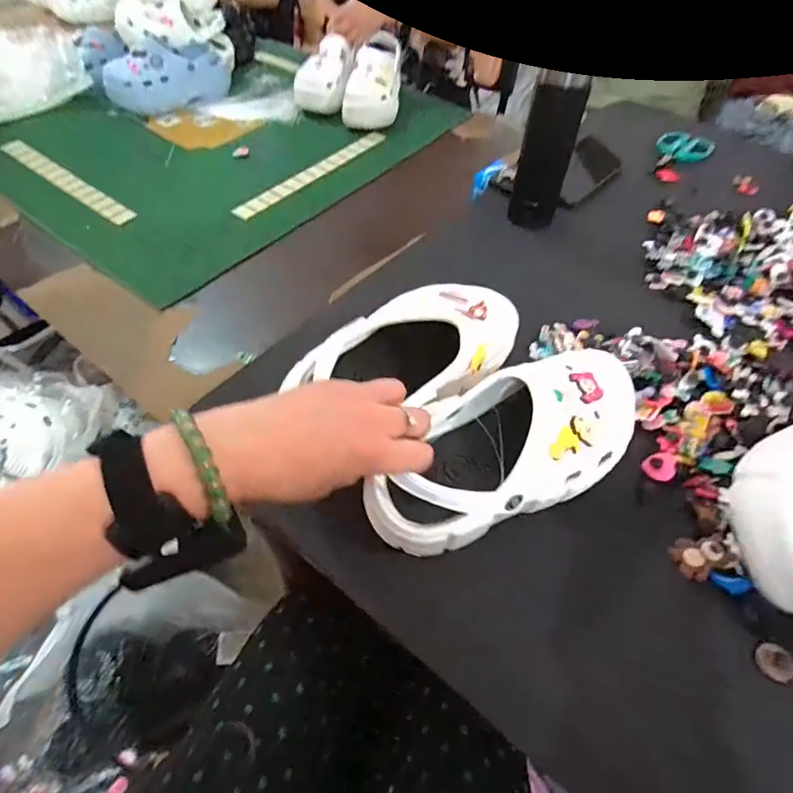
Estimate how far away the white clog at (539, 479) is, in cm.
38.6
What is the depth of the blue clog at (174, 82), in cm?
110.4
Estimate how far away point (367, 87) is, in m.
1.025
